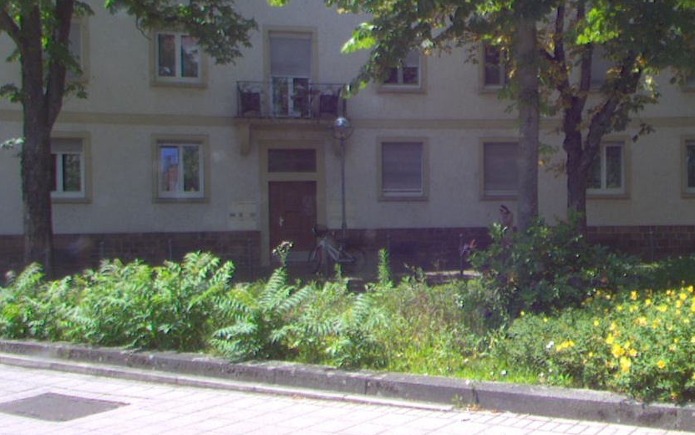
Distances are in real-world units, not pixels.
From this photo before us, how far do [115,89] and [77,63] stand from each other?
12.8 ft

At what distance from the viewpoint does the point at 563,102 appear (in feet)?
65.5

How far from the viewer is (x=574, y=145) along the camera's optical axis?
2026 cm

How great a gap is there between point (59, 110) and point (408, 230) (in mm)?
9764

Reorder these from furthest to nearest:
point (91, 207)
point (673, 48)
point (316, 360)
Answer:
point (91, 207), point (673, 48), point (316, 360)

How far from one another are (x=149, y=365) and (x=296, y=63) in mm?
16692

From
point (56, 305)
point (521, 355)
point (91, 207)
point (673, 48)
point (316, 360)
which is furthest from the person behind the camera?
point (91, 207)

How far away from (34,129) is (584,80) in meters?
12.7

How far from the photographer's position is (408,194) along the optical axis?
2419 centimetres

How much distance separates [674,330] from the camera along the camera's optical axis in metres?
5.23

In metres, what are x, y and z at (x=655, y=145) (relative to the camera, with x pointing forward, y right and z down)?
(23.34, 9.08, -2.07)

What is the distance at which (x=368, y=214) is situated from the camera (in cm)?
2397

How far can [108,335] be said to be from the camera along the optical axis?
914 centimetres

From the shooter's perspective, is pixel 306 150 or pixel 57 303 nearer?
pixel 57 303

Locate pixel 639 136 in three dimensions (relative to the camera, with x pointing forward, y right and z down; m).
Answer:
(23.41, 8.63, -2.30)

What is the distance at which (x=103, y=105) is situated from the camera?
2287 centimetres

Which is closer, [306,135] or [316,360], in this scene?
[316,360]

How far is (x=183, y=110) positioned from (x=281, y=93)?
309 centimetres

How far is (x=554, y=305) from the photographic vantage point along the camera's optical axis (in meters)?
7.29

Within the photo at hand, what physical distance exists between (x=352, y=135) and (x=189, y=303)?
51.7 feet

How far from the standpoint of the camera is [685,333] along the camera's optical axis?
5.26m

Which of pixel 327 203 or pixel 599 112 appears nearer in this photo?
pixel 599 112

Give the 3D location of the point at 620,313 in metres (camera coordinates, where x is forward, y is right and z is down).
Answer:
(6.02, 2.07, 0.70)
